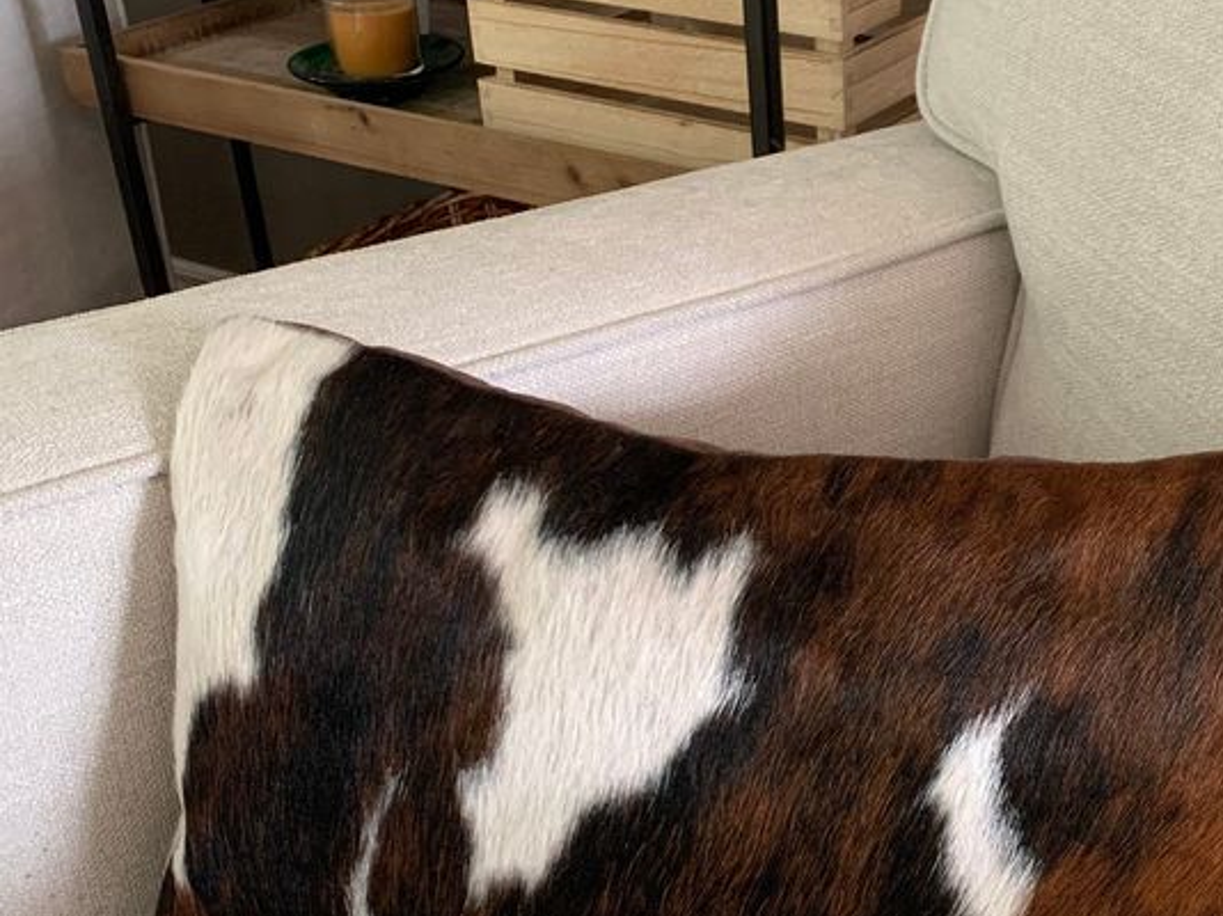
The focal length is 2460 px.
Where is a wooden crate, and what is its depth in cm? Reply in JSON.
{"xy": [683, 33], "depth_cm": 173.2}
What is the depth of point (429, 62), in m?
1.954
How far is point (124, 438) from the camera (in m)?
1.159
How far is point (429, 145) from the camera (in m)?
1.866
